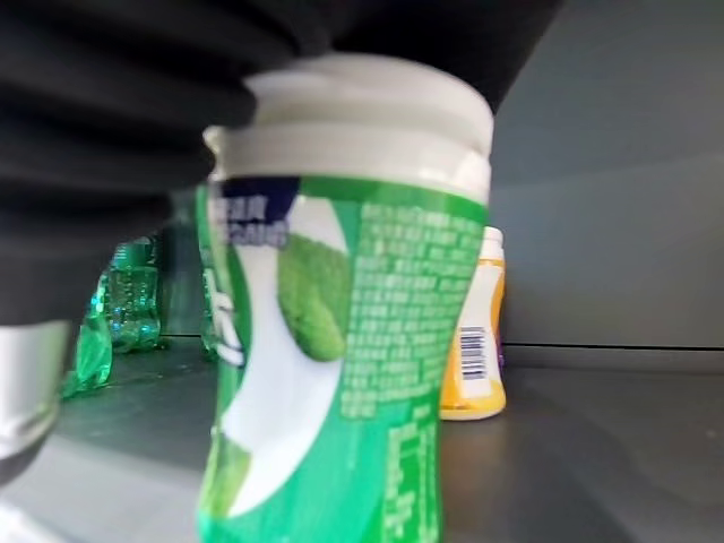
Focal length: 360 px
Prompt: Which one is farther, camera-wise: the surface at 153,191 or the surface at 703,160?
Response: The surface at 703,160 sits farther back.

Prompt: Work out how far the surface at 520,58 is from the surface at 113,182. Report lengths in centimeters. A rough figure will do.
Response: Roughly 7 cm.

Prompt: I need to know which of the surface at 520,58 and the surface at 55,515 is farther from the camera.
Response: I'd go with the surface at 55,515.

